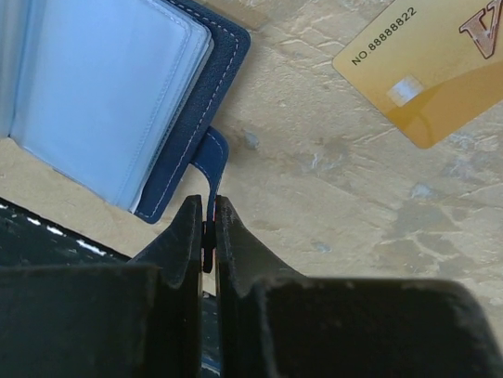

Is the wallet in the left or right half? Left.
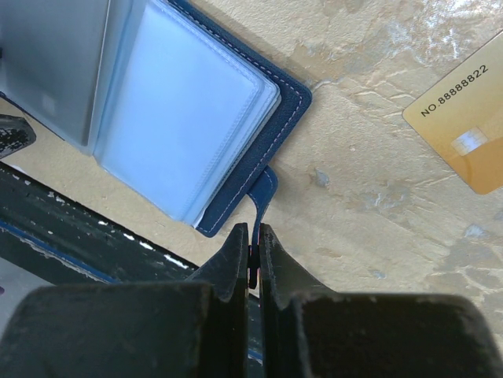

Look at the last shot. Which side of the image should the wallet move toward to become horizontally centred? Right.
